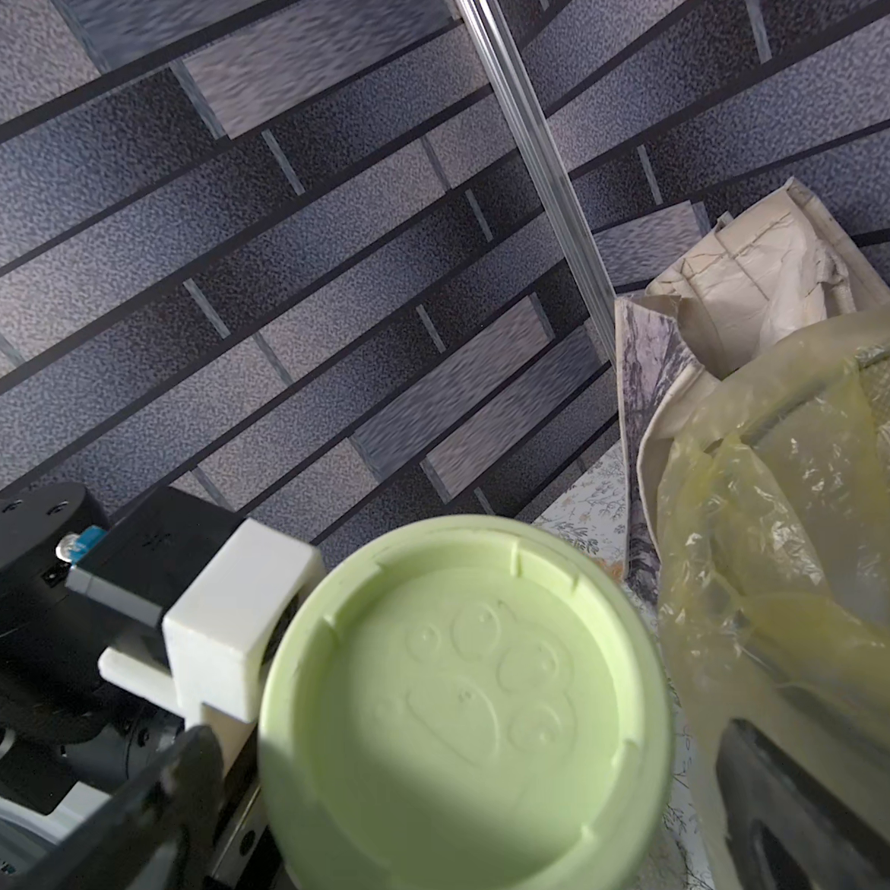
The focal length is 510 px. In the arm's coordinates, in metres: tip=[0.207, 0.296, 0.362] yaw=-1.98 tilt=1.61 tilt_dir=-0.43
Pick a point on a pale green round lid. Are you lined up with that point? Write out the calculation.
Pale green round lid: pixel (467, 723)
Where the gripper would land if lowered vertically: (465, 751)
Error right in the picture ≈ 0.003 m
Error up in the picture ≈ 0.001 m
Picture right, in the arm's axes = (cos(yaw), sin(yaw)) = (cos(-1.98), sin(-1.98)) = (-0.398, -0.917)
Picture up, in the arm's axes = (-sin(yaw), cos(yaw)) = (0.917, -0.398)
Move = error right × picture right + error up × picture up = 0.003 × (-0.398, -0.917) + 0.001 × (0.917, -0.398) = (0.000, -0.003) m
New position = tip + move = (0.207, 0.296) + (0.000, -0.003) = (0.207, 0.293) m
Distance to move = √(0.000² + (-0.003)²) = 0.003 m
Lined up (within 0.02 m)? 0.003 < 0.02, so yes
